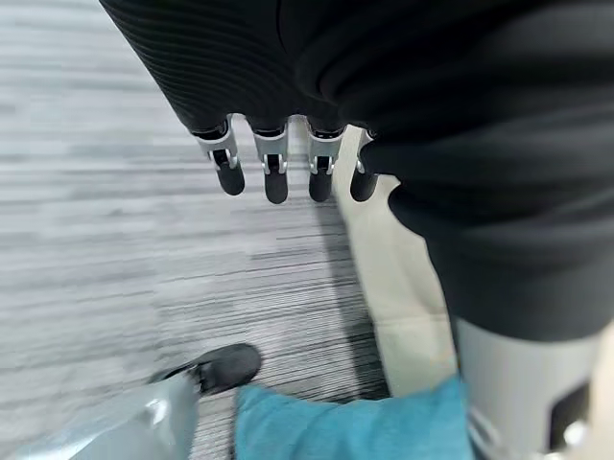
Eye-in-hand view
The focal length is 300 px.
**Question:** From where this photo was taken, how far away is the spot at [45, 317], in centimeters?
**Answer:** 49.2cm.

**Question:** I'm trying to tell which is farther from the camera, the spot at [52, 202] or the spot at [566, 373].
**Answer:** The spot at [52, 202].

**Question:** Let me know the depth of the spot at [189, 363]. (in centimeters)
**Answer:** 50.3cm.

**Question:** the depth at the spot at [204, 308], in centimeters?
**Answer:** 54.3cm.

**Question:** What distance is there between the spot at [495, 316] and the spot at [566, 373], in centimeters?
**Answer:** 1.9cm.

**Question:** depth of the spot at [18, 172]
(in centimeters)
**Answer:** 56.7cm.

